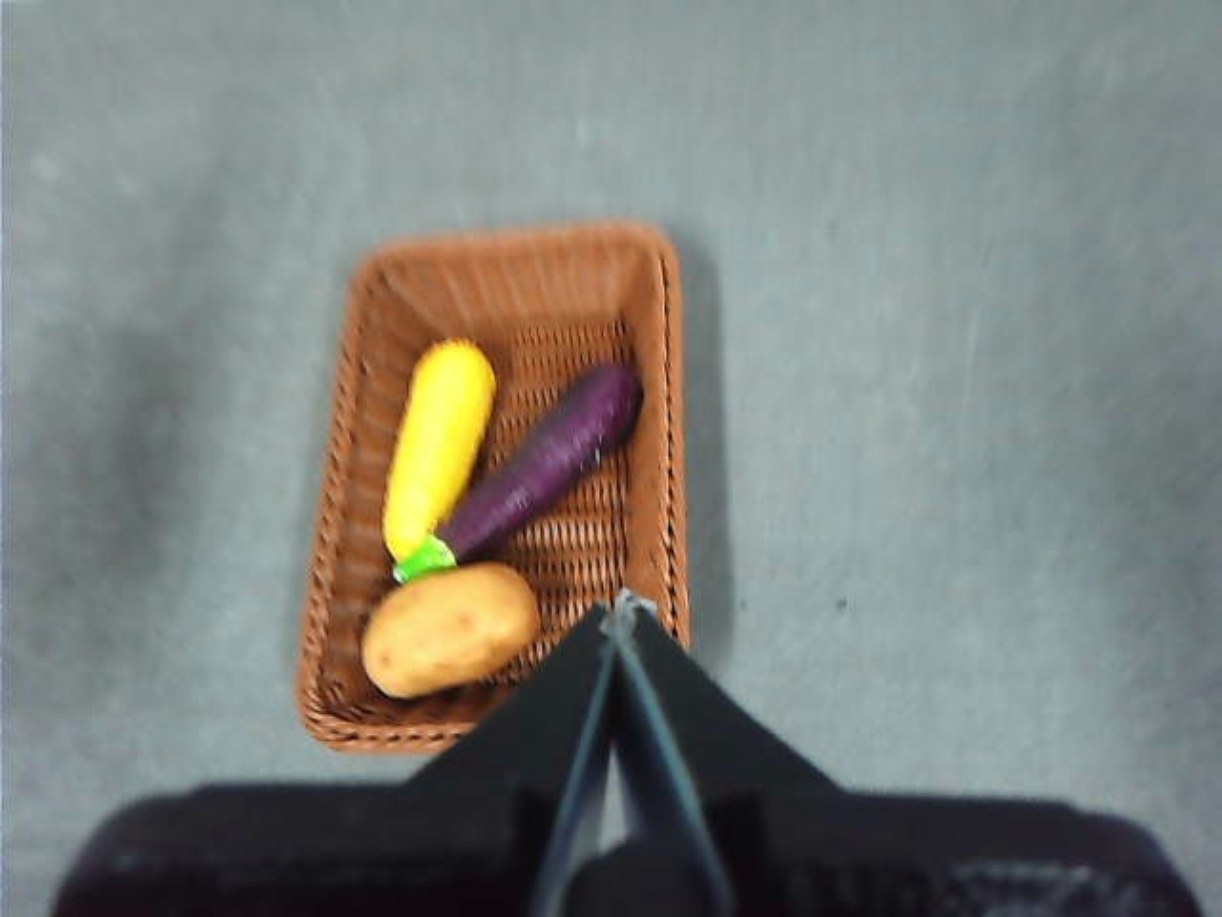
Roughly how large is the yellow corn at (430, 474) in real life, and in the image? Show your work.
Physical size ≈ 12.1 cm
Endpoints: (412, 549), (464, 343)
Size in pixels = sqrt((464 - 412)^2 + (549 - 343)^2) = 212 px
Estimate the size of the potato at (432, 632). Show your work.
Physical size ≈ 8.4 cm
Endpoints: (364, 651), (535, 604)
Size in pixels = sqrt((535 - 364)^2 + (651 - 604)^2) = 177 px
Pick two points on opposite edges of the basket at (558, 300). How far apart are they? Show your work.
Physical size ≈ 18.5 cm
Endpoints: (322, 491), (683, 483)
Size in pixels = sqrt((683 - 322)^2 + (491 - 483)^2) = 361 px
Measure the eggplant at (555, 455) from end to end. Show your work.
Physical size ≈ 14.5 cm
Endpoints: (446, 568), (634, 375)
Size in pixels = sqrt((634 - 446)^2 + (568 - 375)^2) = 269 px
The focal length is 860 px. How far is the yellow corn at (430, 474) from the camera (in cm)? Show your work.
Depth = focal length * physical size / size in pixels = 860 * 12.1 / 212 = 49.1 cm
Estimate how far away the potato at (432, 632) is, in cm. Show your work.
Depth = focal length * physical size / size in pixels = 860 * 8.4 / 177 = 40.8 cm
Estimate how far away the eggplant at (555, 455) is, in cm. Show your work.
Depth = focal length * physical size / size in pixels = 860 * 14.5 / 269 = 46.4 cm
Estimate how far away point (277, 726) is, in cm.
47.4
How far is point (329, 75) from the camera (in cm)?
64.4
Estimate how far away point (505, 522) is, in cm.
44.9
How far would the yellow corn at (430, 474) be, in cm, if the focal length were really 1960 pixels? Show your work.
Depth = focal length * physical size / size in pixels = 1960 * 12.1 / 212 = 111.9 cm
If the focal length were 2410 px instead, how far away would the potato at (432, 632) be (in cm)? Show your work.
Depth = focal length * physical size / size in pixels = 2410 * 8.4 / 177 = 114.4 cm
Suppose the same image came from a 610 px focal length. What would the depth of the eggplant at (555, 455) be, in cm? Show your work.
Depth = focal length * physical size / size in pixels = 610 * 14.5 / 269 = 32.9 cm
